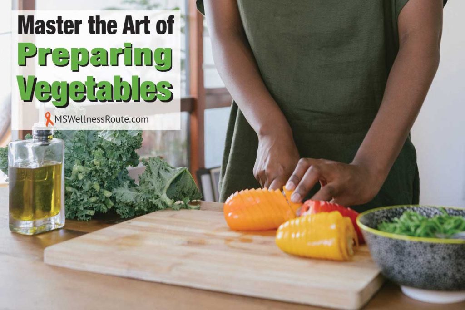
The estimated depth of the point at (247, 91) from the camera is 155 cm.
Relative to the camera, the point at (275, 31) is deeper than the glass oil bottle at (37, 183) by 30 cm.
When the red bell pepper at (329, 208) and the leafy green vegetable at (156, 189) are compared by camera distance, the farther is the leafy green vegetable.
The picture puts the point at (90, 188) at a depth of 139 cm.
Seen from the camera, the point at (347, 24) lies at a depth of 153 cm.
